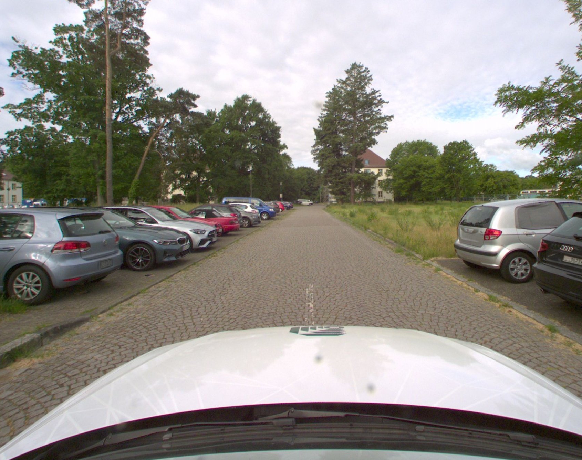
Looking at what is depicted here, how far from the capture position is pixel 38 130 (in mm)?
68307

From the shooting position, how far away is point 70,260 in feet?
18.2

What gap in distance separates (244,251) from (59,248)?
5500 millimetres

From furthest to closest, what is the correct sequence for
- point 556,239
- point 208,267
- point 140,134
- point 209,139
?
point 209,139
point 140,134
point 208,267
point 556,239

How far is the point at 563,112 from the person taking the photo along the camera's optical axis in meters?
8.79

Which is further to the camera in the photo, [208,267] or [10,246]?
[208,267]

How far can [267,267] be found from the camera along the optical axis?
25.9 feet

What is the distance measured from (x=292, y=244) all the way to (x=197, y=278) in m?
5.05

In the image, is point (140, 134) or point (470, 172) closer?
point (470, 172)

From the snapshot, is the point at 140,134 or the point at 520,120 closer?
the point at 520,120

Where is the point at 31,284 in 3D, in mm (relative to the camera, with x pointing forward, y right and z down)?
(5547, -3985, 809)

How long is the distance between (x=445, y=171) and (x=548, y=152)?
5554 centimetres

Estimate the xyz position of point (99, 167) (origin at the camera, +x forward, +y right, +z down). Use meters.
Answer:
(49.53, -27.53, -9.06)

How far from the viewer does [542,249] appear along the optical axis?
14.5 ft

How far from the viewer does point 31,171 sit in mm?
66016

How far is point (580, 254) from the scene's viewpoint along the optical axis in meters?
3.78

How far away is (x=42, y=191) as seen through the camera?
229 feet

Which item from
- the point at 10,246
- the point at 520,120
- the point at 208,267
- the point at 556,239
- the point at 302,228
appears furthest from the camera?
the point at 302,228

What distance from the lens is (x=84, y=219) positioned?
6529 mm

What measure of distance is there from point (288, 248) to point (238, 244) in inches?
104

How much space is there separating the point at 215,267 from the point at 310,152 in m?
67.3

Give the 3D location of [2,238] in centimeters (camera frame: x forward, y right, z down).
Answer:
(552, -444, 10)

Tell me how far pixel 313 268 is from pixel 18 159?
8394cm
